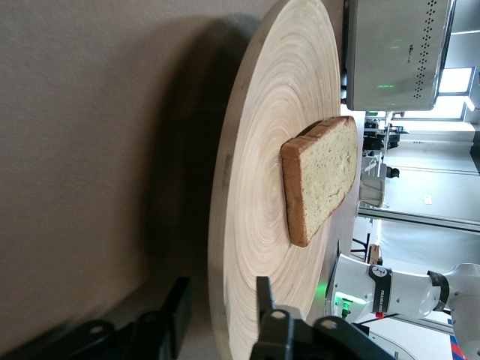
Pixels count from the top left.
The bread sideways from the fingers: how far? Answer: Roughly 88 mm to the right for the bread.
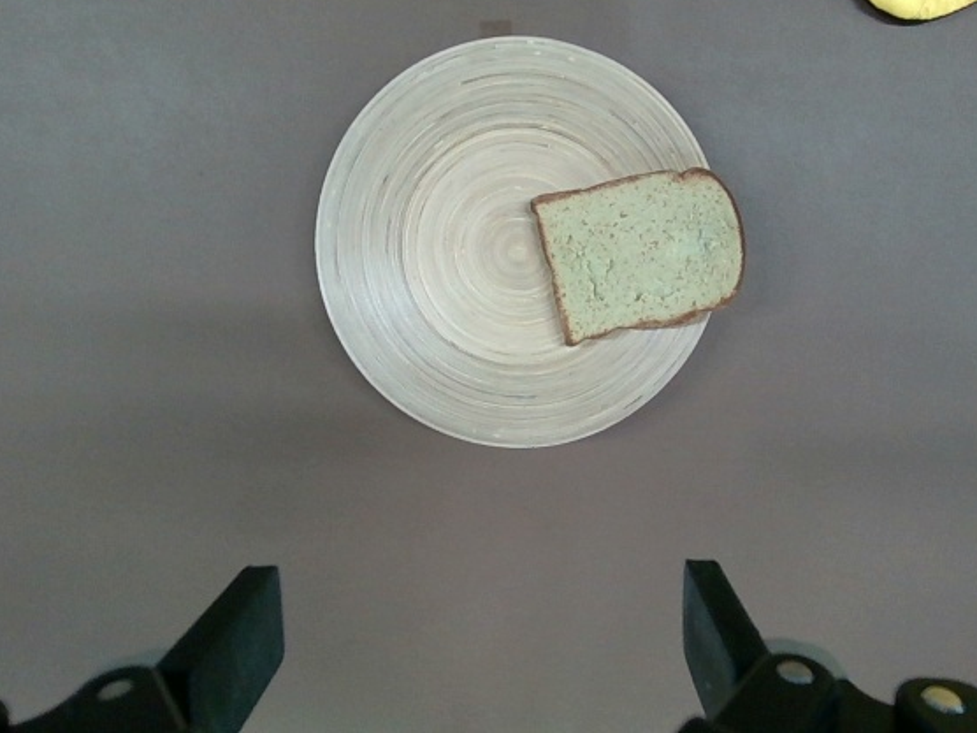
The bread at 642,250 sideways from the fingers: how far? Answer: Roughly 91 mm to the right for the bread at 642,250.
